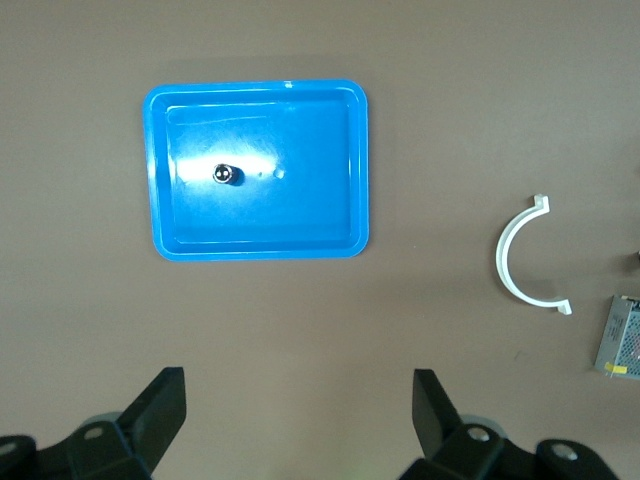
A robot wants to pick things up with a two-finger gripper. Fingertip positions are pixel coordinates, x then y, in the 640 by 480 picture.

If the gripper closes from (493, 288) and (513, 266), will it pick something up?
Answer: Yes

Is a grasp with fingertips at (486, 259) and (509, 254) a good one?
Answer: Yes

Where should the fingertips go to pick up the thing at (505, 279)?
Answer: [[489, 271], [509, 266]]

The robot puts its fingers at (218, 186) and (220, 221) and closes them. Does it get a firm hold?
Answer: No

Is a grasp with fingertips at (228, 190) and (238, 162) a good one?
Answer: Yes

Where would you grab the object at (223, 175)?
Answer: [[210, 181], [244, 166]]

